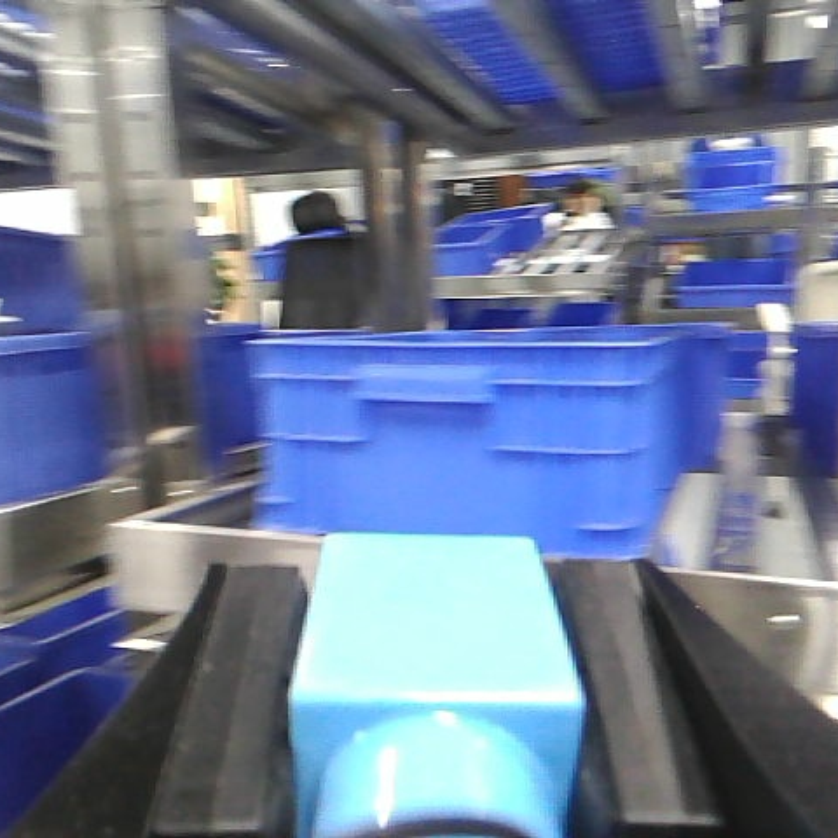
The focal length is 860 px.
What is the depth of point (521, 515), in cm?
64.1
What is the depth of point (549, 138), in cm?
130.2
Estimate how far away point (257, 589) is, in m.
0.104
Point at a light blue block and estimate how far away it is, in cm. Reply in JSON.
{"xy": [435, 618], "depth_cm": 10.0}
